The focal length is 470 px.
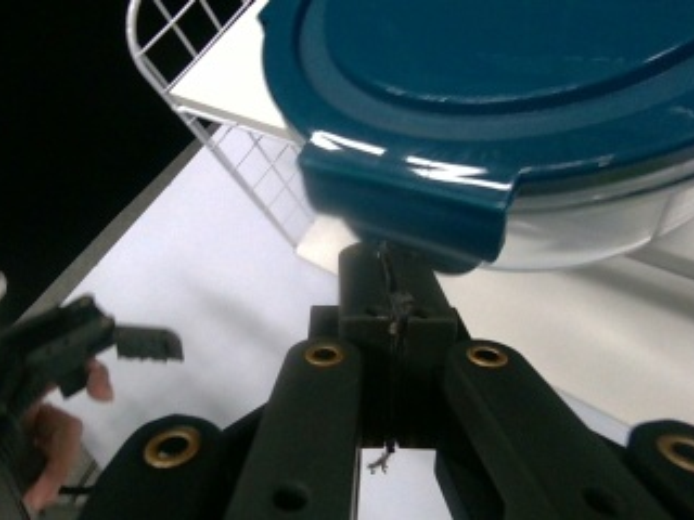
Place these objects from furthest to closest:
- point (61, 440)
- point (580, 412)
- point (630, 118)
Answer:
point (580, 412) > point (61, 440) > point (630, 118)

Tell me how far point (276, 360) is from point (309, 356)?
0.328 meters

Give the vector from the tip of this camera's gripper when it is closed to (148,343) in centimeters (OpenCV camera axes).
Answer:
(-12.1, 4.1, 15.9)

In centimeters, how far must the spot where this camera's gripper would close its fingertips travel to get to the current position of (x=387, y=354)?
3.2

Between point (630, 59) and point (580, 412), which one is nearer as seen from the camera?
point (630, 59)

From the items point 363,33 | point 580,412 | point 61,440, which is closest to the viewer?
point 363,33

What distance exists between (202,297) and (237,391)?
107 millimetres

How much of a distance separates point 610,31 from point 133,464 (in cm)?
12.0

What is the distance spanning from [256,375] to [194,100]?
0.742 feet

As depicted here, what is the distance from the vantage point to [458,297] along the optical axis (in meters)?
0.351

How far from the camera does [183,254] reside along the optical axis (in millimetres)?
490

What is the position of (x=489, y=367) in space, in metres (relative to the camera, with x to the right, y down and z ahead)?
(0.022, 0.017, 0.073)

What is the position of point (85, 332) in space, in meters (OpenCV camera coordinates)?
(-0.149, 0.042, 0.263)

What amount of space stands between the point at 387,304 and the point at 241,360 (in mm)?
342

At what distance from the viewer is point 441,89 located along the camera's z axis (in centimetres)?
11.0

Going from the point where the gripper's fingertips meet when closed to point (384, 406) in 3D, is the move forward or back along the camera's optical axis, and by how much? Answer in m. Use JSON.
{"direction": "back", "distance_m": 0.029}

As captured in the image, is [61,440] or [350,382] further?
[61,440]

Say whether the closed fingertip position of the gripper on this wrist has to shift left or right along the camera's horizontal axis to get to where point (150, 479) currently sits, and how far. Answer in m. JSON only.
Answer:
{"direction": "left", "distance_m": 0.027}

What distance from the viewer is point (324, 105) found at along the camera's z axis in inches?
4.75

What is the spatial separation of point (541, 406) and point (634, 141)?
2.12 inches

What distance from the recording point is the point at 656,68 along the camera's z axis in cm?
9.5

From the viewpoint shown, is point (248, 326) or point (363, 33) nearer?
point (363, 33)

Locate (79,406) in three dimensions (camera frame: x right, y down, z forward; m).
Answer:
(-0.255, 0.139, 0.435)

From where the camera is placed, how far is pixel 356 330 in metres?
0.081

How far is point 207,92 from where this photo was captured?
0.264 meters

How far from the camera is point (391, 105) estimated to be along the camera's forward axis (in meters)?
0.115

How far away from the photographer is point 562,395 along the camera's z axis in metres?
0.305
